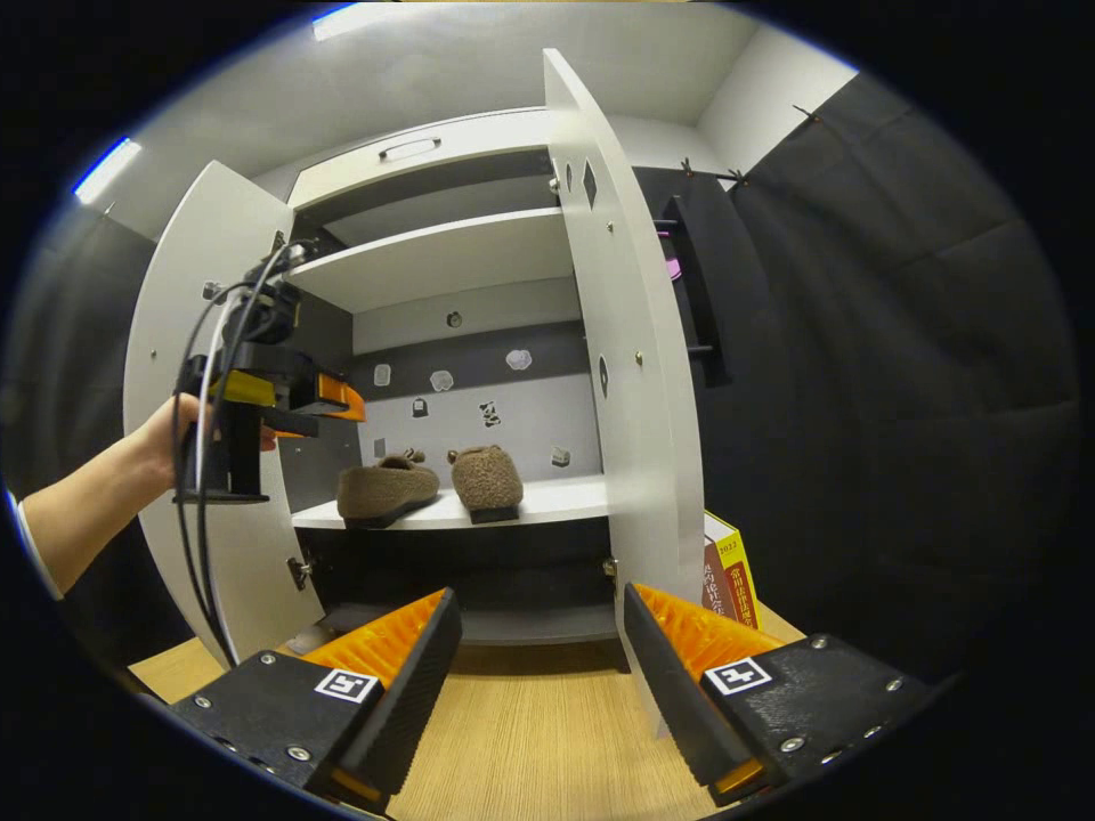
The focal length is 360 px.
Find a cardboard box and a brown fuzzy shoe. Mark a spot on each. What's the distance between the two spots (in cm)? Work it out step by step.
Cardboard box: at (731, 600), depth ≈ 39.7 cm
Brown fuzzy shoe: at (483, 471), depth ≈ 38.3 cm
Offset across the image ≈ 40.0 cm
Depth offset = 39.7 − 38.3 = 1.4 cm
Distance = √(offset across the image² + depth offset²) = √(40.0² + 1.4²) = 40.0 cm
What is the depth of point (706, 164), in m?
0.860
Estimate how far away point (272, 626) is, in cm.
35.2
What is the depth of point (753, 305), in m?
0.796
